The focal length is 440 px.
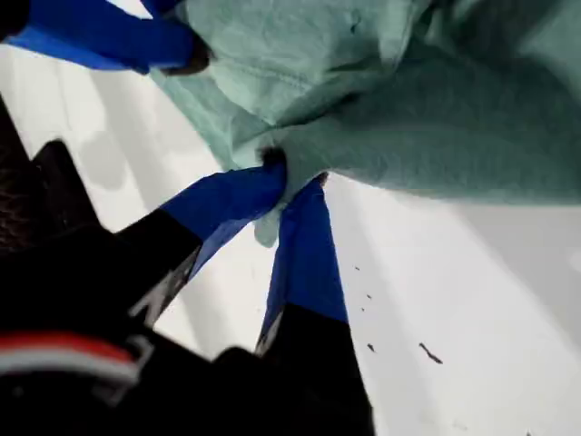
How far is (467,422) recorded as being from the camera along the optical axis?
24.3 cm

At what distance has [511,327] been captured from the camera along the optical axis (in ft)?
0.678

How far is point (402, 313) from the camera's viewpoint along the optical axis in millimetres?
248

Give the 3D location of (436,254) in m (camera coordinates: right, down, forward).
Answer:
(0.075, 0.018, 0.224)

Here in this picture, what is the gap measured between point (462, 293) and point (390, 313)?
4.7 centimetres

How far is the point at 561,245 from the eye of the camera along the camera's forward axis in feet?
0.593

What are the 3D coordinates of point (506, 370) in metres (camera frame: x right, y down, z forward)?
(0.105, 0.073, 0.216)

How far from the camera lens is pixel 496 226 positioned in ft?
0.646

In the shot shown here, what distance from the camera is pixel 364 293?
0.263 metres

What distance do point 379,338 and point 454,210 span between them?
9.9 cm

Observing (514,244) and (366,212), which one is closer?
(514,244)

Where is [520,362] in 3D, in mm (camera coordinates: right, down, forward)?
(108, 67, 209)

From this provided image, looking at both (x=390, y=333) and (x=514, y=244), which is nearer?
(x=514, y=244)

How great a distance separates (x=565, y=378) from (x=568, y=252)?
6.0 centimetres

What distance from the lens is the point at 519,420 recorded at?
0.720 feet

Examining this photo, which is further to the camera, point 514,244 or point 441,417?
point 441,417

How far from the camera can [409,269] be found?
0.237 m

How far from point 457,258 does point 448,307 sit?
28 millimetres

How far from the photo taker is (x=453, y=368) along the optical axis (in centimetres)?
23.7

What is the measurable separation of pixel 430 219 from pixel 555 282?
0.191 ft

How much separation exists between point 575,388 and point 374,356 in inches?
4.22
